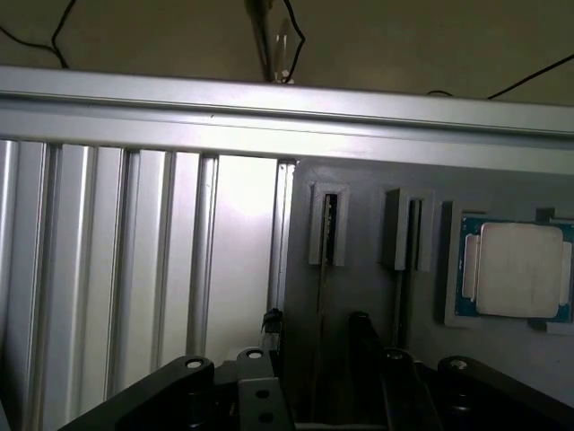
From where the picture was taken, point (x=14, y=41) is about 1022 millimeters away.
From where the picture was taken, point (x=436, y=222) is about 168 millimeters away.
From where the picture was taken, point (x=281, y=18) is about 1039 millimeters away.
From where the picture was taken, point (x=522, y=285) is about 156 millimeters away.
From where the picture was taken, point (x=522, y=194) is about 169 millimeters away.
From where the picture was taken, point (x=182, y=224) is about 177 millimeters away.
